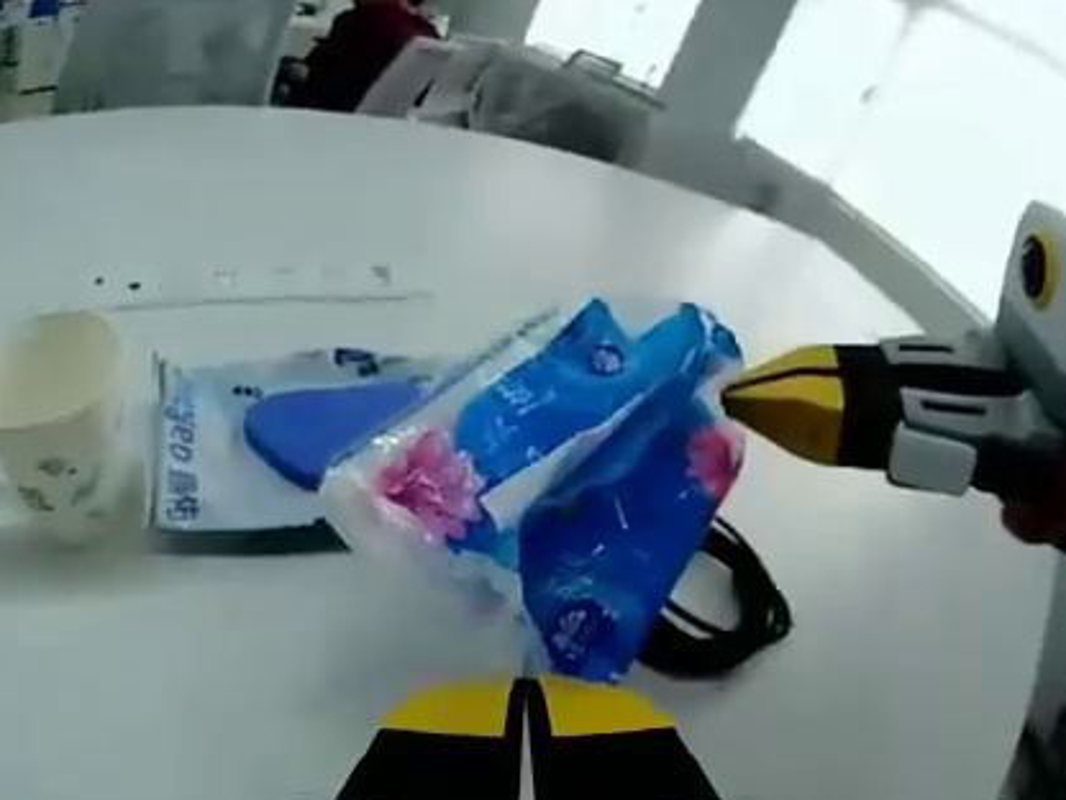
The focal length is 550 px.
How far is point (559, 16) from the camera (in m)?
3.602
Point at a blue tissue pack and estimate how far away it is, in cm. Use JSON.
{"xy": [562, 467], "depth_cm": 15.0}
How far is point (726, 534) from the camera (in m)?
0.322
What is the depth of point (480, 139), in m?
0.857
